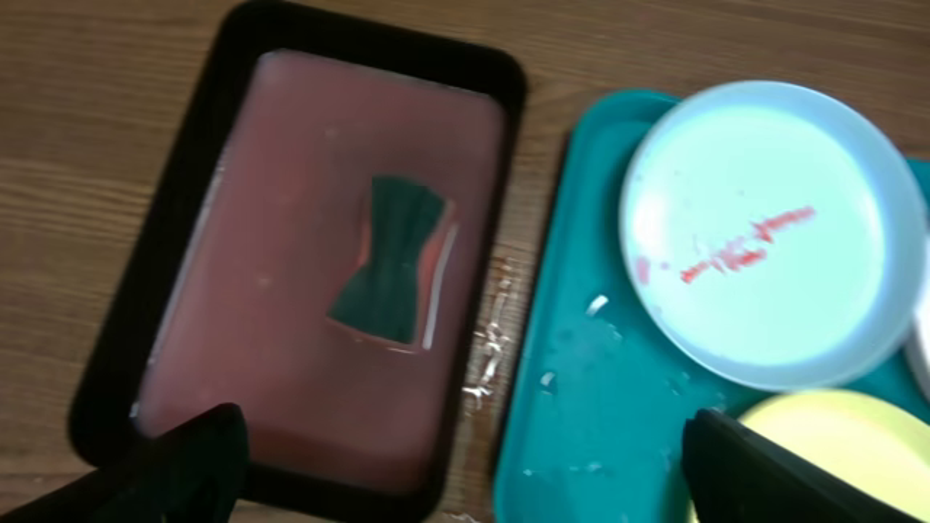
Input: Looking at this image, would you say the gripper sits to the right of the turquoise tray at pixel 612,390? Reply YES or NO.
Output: NO
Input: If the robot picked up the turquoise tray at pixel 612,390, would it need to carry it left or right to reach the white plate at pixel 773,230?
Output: right
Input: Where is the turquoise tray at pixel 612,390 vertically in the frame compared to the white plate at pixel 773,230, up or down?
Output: down
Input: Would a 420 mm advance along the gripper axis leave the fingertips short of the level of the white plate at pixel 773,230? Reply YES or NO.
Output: NO
